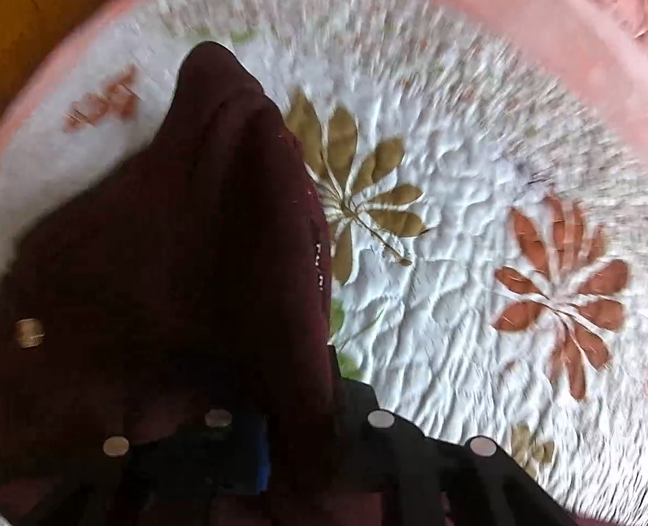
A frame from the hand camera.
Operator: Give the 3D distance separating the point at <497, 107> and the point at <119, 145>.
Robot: Just about 305 mm.
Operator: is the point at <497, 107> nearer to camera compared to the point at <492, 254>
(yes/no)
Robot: no
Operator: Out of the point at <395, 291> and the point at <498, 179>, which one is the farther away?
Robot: I think the point at <498, 179>.
